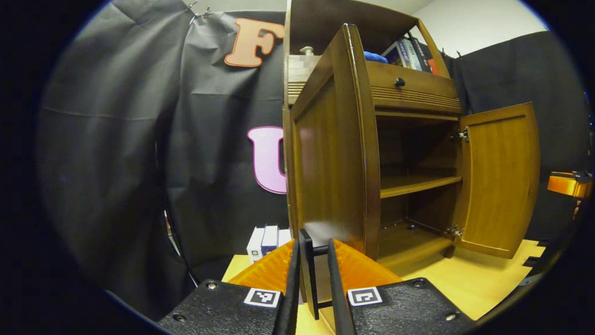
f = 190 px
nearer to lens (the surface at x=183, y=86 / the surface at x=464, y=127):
the surface at x=464, y=127
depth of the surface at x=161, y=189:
47 cm
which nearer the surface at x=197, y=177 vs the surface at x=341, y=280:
the surface at x=341, y=280
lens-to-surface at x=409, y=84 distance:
38 cm
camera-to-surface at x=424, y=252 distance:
47 cm
